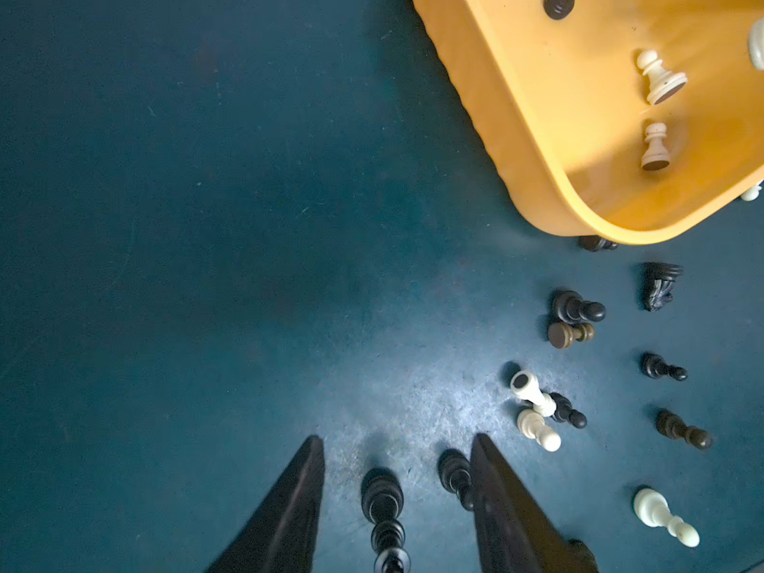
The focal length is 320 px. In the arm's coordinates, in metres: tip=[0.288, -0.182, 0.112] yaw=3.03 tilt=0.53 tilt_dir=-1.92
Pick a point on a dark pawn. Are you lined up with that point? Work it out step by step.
Dark pawn: pixel (672, 426)
Going straight down, the gripper lands at: (372, 374)
Offset right in the image ≈ 0.199 m
Offset up in the image ≈ -0.037 m
Image right, in the arm's axes = (cos(yaw), sin(yaw)) = (cos(3.03), sin(3.03)) = (-0.994, 0.111)
Image up, in the arm's axes = (-sin(yaw), cos(yaw)) = (-0.111, -0.994)
Move = offset right × image right + offset up × image up = 0.199 × (-0.994, 0.111) + (-0.037) × (-0.111, -0.994) = (-0.194, 0.059) m
Target = tip + move = (0.288, -0.182) + (-0.194, 0.059) = (0.094, -0.123) m
Length of the move = √((-0.194)² + 0.059²) = 0.203 m
Lined up (within 0.02 m)? 0.203 ≥ 0.02, so no
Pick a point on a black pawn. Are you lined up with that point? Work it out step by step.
Black pawn: pixel (573, 309)
Going straight down, the gripper lands at: (372, 374)
Offset right in the image ≈ 0.126 m
Offset up in the image ≈ 0.036 m
Image right, in the arm's axes = (cos(yaw), sin(yaw)) = (cos(3.03), sin(3.03)) = (-0.994, 0.111)
Image up, in the arm's axes = (-sin(yaw), cos(yaw)) = (-0.111, -0.994)
Move = offset right × image right + offset up × image up = 0.126 × (-0.994, 0.111) + 0.036 × (-0.111, -0.994) = (-0.129, -0.022) m
Target = tip + move = (0.288, -0.182) + (-0.129, -0.022) = (0.159, -0.204) m
Length of the move = √((-0.129)² + (-0.022)²) = 0.131 m
Lined up (within 0.02 m)? 0.131 ≥ 0.02, so no
